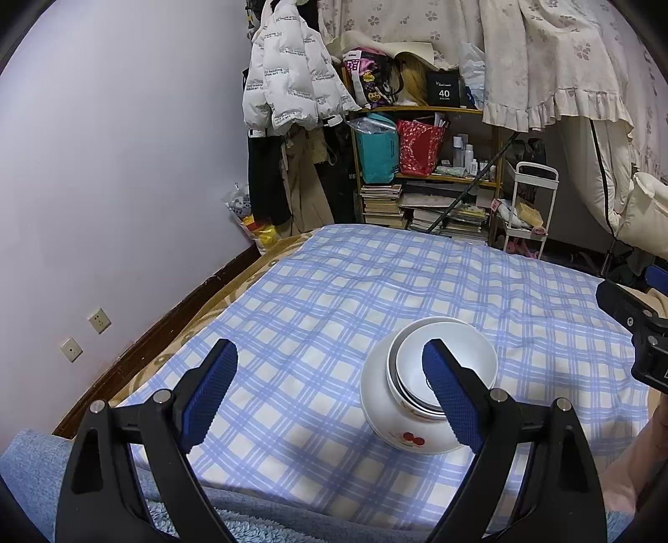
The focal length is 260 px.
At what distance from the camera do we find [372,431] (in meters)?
0.270

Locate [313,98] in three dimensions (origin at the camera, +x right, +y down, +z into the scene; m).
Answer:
(-0.065, -0.669, 0.833)

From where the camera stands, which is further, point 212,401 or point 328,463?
point 328,463

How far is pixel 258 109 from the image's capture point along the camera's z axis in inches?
32.42

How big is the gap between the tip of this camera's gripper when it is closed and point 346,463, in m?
0.218

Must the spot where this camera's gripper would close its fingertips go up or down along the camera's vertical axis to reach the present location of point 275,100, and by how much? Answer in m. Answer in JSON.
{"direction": "up", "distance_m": 0.632}

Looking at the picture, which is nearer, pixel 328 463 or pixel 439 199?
pixel 328 463

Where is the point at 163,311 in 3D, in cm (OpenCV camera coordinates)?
(-81.1, 19.2, 104.9)

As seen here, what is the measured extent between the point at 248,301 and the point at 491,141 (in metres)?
1.262

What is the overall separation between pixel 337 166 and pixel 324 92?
0.439 meters

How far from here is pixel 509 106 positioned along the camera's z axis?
0.648 m

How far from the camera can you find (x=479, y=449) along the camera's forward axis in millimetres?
51

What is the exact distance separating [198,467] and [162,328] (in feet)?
3.371

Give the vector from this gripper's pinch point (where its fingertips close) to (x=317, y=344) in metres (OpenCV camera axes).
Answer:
(-0.021, 0.080, 0.263)

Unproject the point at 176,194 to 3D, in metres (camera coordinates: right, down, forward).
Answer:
(-0.702, -0.354, 0.989)

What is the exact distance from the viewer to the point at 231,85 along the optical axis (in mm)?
1025

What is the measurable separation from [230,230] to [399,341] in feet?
4.021

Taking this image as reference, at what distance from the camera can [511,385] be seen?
27.3cm

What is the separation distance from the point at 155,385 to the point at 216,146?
1138mm

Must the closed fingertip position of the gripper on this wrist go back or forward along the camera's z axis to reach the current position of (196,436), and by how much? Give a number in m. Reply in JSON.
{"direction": "back", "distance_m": 0.070}

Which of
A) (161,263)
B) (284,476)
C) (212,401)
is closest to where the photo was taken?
(212,401)

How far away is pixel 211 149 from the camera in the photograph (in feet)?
3.500

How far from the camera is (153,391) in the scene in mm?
337

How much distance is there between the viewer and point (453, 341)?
10.99 inches

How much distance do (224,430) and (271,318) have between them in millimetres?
226

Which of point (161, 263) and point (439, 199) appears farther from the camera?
point (439, 199)

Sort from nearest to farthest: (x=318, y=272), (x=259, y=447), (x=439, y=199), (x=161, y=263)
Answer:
1. (x=259, y=447)
2. (x=318, y=272)
3. (x=161, y=263)
4. (x=439, y=199)
